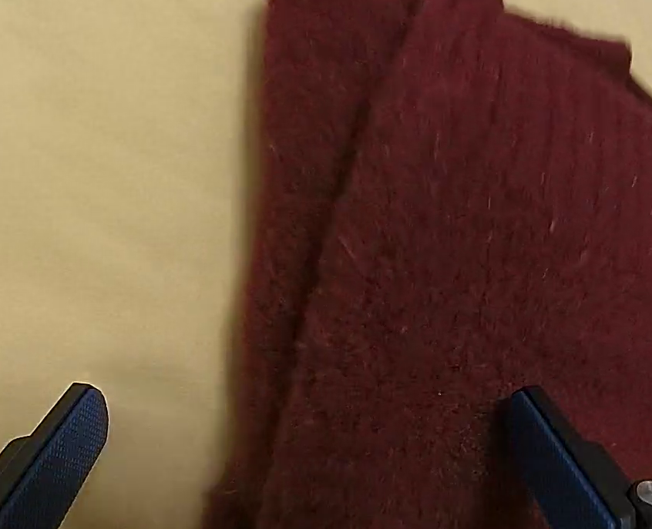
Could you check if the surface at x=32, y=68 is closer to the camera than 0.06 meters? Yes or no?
no
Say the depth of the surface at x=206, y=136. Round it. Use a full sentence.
The distance from the camera to the surface at x=206, y=136 comes out to 0.15 meters.
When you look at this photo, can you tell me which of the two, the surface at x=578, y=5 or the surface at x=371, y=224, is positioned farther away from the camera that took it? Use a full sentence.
Depth comparison of the surface at x=578, y=5 and the surface at x=371, y=224: the farther is the surface at x=578, y=5.
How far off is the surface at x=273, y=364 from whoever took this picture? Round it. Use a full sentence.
Relative to the camera, the surface at x=273, y=364 sits at a depth of 0.12 meters.
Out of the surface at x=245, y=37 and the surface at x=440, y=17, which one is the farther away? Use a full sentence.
Between the surface at x=245, y=37 and the surface at x=440, y=17, the more distant from the lens is the surface at x=245, y=37.
